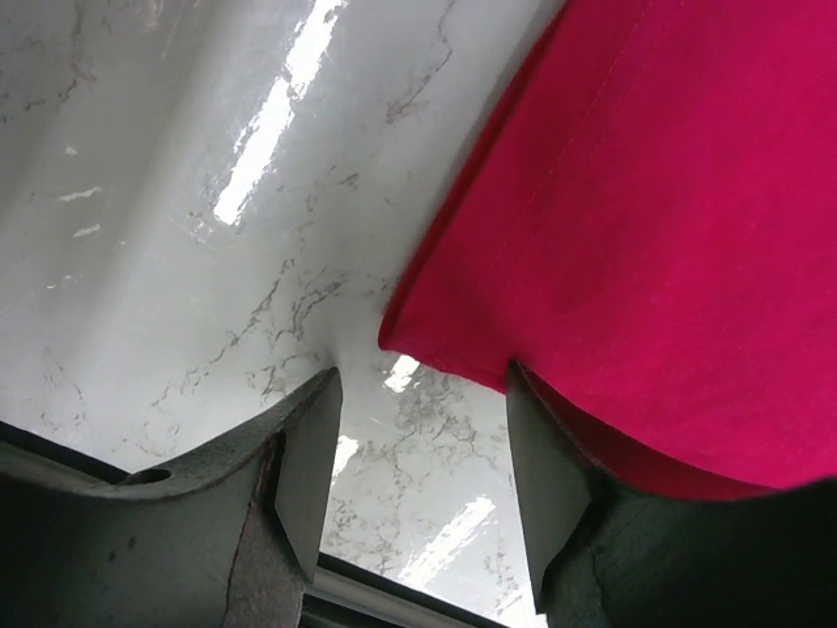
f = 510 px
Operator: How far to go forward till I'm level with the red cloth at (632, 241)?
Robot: 2.1 cm
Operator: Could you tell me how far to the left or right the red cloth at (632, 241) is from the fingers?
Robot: right: 5.6 cm
